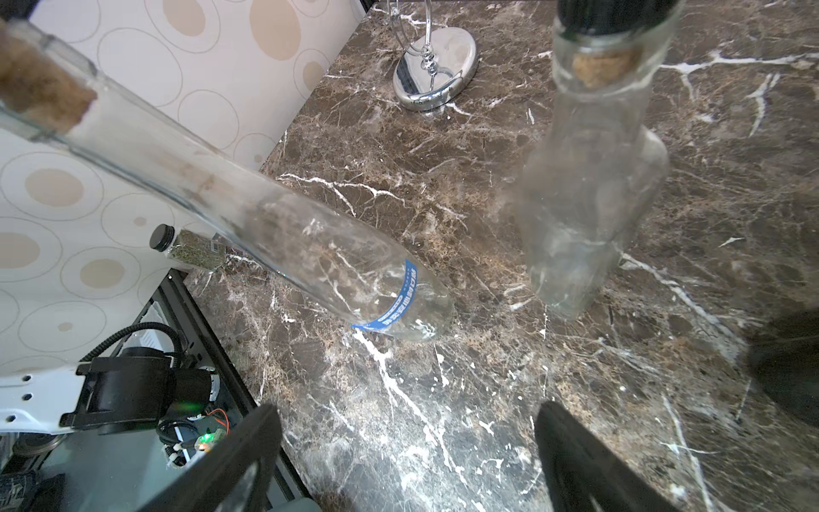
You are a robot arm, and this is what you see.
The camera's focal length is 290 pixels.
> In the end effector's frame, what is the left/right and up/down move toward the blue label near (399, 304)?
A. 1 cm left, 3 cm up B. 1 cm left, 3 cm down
B
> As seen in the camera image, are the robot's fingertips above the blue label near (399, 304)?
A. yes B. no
B
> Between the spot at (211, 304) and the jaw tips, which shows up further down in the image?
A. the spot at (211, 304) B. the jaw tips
B
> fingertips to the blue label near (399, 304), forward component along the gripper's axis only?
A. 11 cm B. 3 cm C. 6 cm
A
